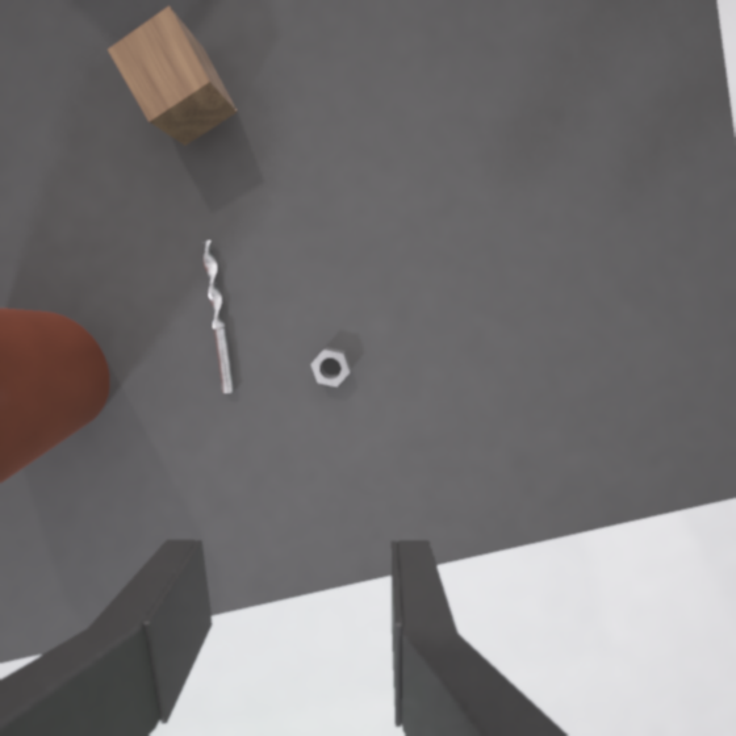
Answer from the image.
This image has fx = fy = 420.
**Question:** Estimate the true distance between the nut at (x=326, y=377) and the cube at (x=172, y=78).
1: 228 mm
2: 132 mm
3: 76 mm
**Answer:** 2

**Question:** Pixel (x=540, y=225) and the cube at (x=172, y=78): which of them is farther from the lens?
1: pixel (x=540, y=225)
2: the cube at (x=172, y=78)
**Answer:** 1

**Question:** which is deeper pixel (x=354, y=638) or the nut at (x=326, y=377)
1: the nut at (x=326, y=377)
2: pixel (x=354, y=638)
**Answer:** 2

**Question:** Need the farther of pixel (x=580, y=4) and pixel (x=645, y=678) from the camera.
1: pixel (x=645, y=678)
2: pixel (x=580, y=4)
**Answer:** 1

